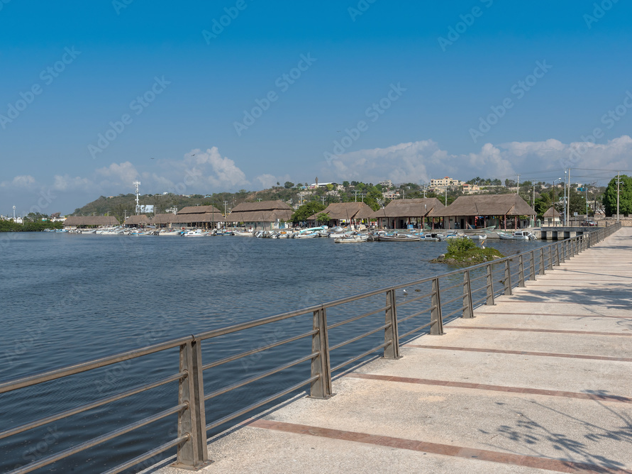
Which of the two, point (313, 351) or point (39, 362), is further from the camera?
point (39, 362)

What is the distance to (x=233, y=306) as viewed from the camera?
82.9 feet

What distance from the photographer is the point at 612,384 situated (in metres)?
7.08

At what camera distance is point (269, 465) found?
4.60 meters

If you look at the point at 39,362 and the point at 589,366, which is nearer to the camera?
the point at 589,366

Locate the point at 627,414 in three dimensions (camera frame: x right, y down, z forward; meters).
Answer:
(3.41, 1.94, 5.89)

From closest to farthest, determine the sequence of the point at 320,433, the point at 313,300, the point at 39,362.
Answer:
the point at 320,433
the point at 39,362
the point at 313,300

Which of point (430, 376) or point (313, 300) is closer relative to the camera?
point (430, 376)

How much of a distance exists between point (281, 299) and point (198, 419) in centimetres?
2272

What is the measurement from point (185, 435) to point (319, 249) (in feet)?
240

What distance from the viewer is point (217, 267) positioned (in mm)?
48493

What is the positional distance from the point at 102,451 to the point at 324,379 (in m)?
4.64

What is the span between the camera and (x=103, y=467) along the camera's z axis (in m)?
8.30

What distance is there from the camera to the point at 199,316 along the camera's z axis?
22.5 metres

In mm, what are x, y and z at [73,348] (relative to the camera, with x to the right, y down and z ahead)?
(-7644, 3523, 16931)

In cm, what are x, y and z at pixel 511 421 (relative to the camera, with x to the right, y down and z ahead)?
(206, 195, 567)

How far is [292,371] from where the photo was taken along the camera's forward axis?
13.4 m

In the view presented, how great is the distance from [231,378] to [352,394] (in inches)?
277

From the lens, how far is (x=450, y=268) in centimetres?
4410

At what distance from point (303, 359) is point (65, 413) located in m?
3.09

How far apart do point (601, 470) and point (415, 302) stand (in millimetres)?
18377

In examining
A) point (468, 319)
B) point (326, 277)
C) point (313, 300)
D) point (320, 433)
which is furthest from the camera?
point (326, 277)

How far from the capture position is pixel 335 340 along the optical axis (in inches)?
641
